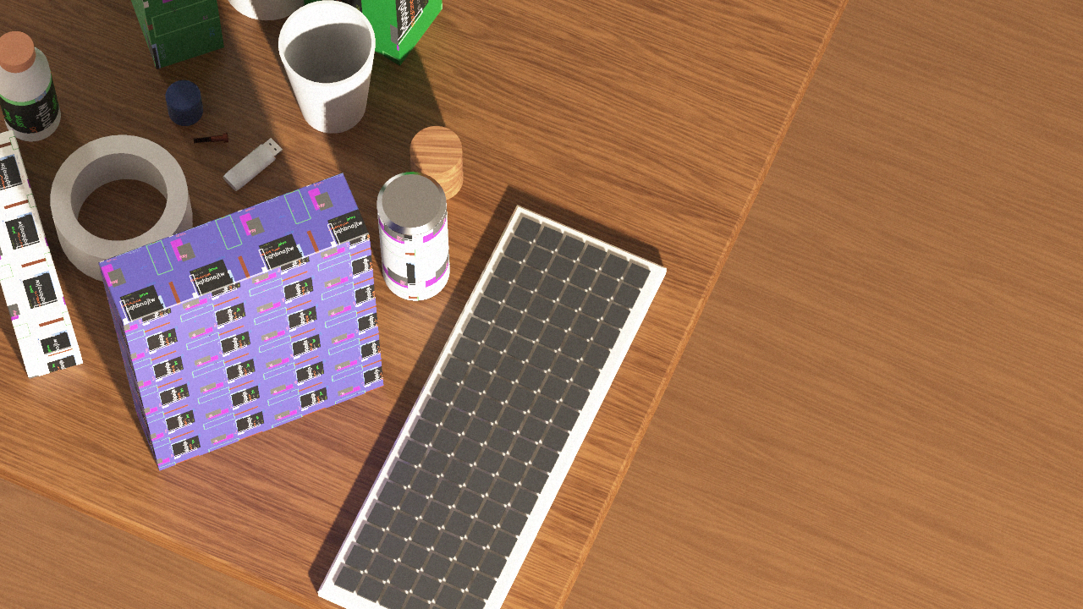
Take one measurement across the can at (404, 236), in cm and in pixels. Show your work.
Actual size ≈ 5.2 cm
Edge pixels: (380, 238), (447, 234)
Apparent size = √((447 − 380)² + (238 − 234)²) = 67 px
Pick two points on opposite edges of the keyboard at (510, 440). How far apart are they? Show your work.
Actual size ≈ 13.1 cm
Edge pixels: (419, 395), (568, 469)
Apparent size = √((568 − 419)² + (469 − 395)²) = 166 px
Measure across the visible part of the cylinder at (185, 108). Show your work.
Actual size ≈ 3.7 cm
Edge pixels: (180, 80), (188, 125)
Apparent size = √((188 − 180)² + (125 − 80)²) = 46 px
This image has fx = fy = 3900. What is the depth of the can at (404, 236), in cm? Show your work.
Depth = focal length × actual size ÷ apparent size = 3900 × 5.2 ÷ 67 = 302.7 cm
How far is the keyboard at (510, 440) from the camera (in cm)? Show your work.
Depth = focal length × actual size ÷ apparent size = 3900 × 13.1 ÷ 166 = 307.8 cm
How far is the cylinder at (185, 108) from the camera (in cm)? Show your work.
Depth = focal length × actual size ÷ apparent size = 3900 × 3.7 ÷ 46 = 313.7 cm
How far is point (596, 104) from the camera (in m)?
3.143
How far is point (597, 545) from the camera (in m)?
3.908
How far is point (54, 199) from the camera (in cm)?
305.6
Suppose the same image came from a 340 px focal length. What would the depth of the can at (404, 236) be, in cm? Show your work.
Depth = focal length × actual size ÷ apparent size = 340 × 5.2 ÷ 67 = 26.4 cm
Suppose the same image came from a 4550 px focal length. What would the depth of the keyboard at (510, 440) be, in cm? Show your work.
Depth = focal length × actual size ÷ apparent size = 4550 × 13.1 ÷ 166 = 359.1 cm
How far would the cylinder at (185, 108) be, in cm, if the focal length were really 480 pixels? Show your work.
Depth = focal length × actual size ÷ apparent size = 480 × 3.7 ÷ 46 = 38.6 cm
